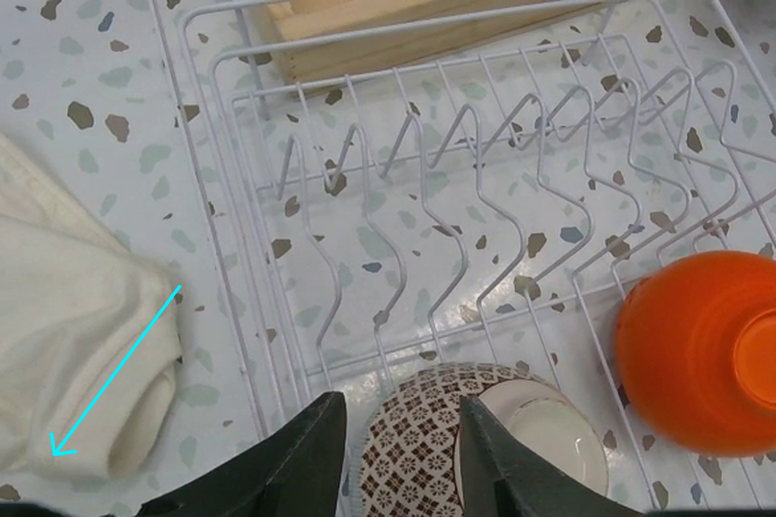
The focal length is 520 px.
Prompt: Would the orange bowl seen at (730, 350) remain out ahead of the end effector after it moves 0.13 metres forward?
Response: nope

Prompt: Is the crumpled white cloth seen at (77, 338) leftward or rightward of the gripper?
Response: left

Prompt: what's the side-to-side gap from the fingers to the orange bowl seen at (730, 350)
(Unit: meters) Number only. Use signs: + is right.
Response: 0.145

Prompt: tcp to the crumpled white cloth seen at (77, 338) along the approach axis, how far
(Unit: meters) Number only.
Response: 0.077

